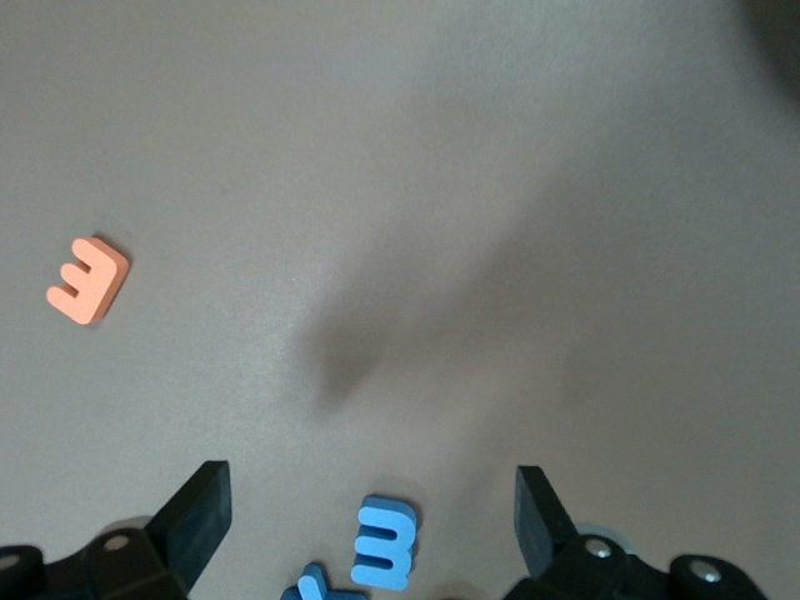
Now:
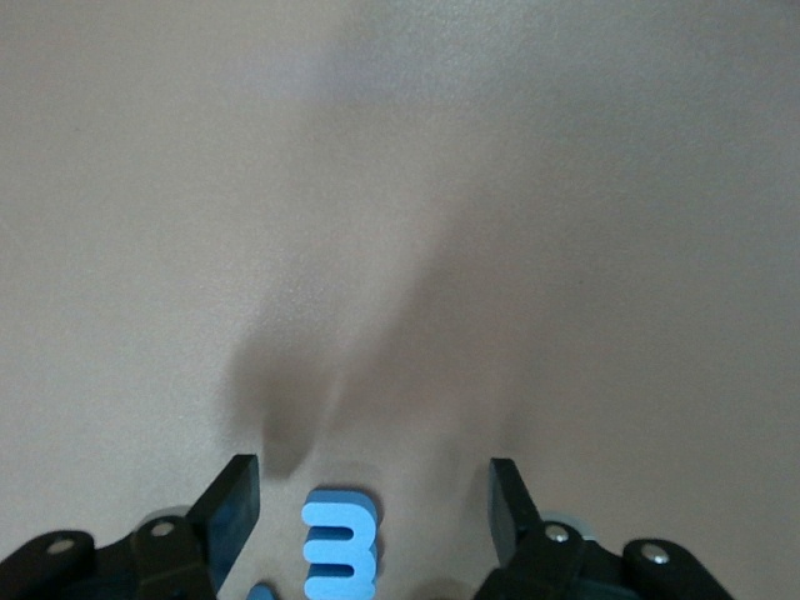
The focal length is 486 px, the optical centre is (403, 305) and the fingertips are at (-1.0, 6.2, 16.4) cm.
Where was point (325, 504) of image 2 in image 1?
[377, 509]
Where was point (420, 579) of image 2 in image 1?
[445, 578]
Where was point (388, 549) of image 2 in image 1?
[421, 550]
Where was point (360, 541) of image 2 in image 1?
[401, 543]
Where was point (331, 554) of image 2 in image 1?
[377, 549]
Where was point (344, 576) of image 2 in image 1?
[384, 568]
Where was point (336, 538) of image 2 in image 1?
[382, 537]
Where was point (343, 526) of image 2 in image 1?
[389, 529]
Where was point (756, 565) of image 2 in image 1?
out of view
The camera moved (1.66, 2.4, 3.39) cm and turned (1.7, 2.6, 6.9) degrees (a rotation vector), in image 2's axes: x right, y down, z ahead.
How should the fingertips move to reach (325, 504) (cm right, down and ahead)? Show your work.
In image 1: (377, 509)
Lens distortion: small
Corrected for the turn = (377, 509) rotated by (-1.7, -2.6, -6.9) degrees = (380, 530)
Disparity in x = 380 − 325 = 55 px
Pixels from centre = 380 − 403 = -23 px
Depth = (focal length × move right − pixels from centre × move ahead) ÷ disparity = (486 × 1.66 − (-23) × 3.39) ÷ 55 = (806.76 − (-77.97)) ÷ 55 = 884.73 ÷ 55 = 16.1 cm
Right of the camera = (x − centre x) × depth ÷ focal length = (325 − 403) × 16.1 ÷ 486 = -2.6 cm
Down from the camera = (y − centre y) × depth ÷ focal length = (504 − 305) × 16.1 ÷ 486 = 6.6 cm
Offset = (right, down, depth) − fingertips = (-2.6, 6.6, 16.1) − (-1.0, 6.2, 16.4) = (-1.6, 0.4, -0.3) cm
Between the fingers? yes
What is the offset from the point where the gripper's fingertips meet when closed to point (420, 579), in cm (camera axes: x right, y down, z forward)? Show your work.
In image 1: (445, 578)
Lens distortion: small
Corrected for the turn = (445, 578) rotated by (-1.7, -2.6, -6.9) degrees = (457, 590)
Disparity in x = 457 − 420 = 37 px
Pixels from centre = 457 − 403 = 54 px
Depth = (focal length × move right − pixels from centre × move ahead) ÷ disparity = (486 × 1.66 − 54 × 3.39) ÷ 37 = (806.76 − 183.06) ÷ 37 = 623.7 ÷ 37 = 16.9 cm
Right of the camera = (x − centre x) × depth ÷ focal length = (420 − 403) × 16.9 ÷ 486 = 0.6 cm
Down from the camera = (y − centre y) × depth ÷ focal length = (579 − 305) × 16.9 ÷ 486 = 9.5 cm
Offset = (right, down, depth) − fingertips = (0.6, 9.5, 16.9) − (-1.0, 6.2, 16.4) = (1.6, 3.3, 0.5) cm
Between the fingers? no
